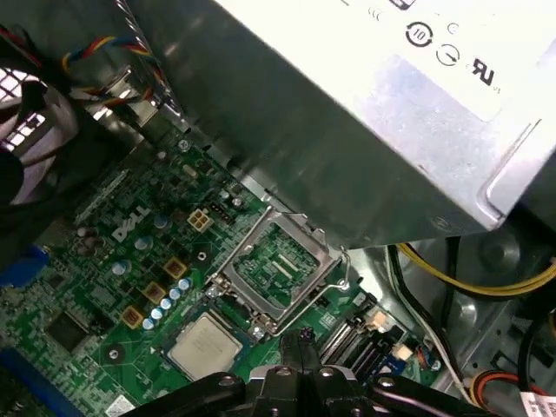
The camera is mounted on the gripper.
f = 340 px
Compute the depth difference, the point at [332, 215] minus the point at [192, 73].
Answer: 2.5 cm
Which is the closer of the two, the point at [407, 229] or the point at [456, 158]?
Answer: the point at [456, 158]
What's the 3D distance the point at [346, 328] to the point at [469, 353]?
Answer: 8.4 cm
Is the separation between the point at [100, 327] and the camera under 40 cm?
Answer: yes
